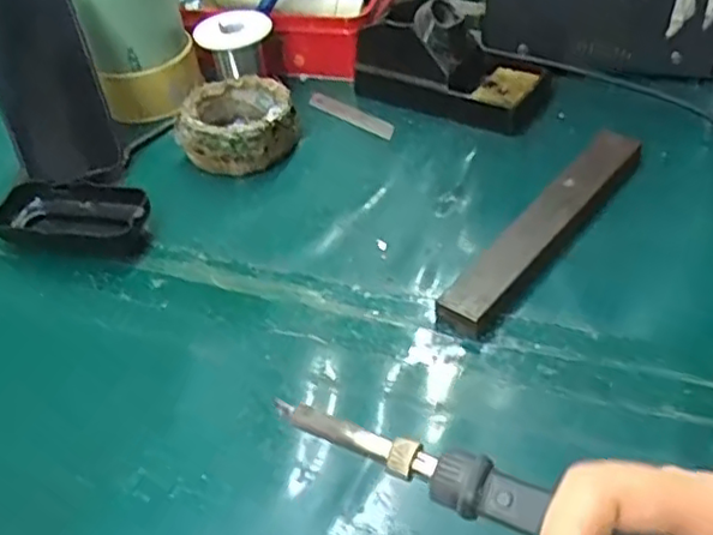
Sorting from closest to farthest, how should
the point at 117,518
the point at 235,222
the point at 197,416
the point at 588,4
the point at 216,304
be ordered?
the point at 117,518
the point at 197,416
the point at 216,304
the point at 235,222
the point at 588,4

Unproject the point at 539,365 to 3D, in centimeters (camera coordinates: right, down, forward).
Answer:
(10.0, 5.4, 40.4)

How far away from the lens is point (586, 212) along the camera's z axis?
0.497 metres

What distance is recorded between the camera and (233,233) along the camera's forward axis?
0.513m

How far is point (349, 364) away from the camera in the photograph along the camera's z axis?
1.370 feet

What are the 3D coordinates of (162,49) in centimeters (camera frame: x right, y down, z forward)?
(-15.9, -17.9, 60.7)

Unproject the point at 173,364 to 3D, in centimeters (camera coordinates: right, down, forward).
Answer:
(-10.6, 5.6, 42.8)

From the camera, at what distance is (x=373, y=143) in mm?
579

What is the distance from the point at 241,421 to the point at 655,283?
0.870ft

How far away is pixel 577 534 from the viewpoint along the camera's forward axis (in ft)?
0.654

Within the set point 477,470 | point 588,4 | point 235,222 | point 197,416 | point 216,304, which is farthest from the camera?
point 588,4

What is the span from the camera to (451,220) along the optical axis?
0.502 meters

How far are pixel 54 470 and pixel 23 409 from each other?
48mm

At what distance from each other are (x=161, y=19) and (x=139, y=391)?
1.083 feet

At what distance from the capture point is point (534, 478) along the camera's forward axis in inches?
14.23

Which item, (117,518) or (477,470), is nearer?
(477,470)

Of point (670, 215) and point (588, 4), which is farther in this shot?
point (588, 4)

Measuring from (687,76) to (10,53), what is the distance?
514 mm

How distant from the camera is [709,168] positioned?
1.728ft

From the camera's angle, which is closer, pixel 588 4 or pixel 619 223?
pixel 619 223

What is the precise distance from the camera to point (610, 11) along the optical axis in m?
0.578

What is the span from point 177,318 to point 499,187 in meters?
0.244

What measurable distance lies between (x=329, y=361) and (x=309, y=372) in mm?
13
